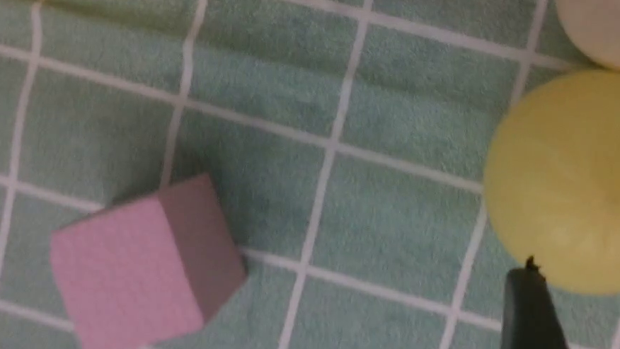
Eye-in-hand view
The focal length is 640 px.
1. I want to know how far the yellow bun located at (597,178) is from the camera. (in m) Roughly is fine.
0.14
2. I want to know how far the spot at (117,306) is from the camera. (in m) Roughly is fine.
0.19
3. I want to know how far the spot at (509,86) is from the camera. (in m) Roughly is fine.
0.18
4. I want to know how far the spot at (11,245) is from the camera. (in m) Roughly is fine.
0.23
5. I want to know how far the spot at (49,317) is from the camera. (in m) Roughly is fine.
0.24
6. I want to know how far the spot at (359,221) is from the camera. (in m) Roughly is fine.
0.19
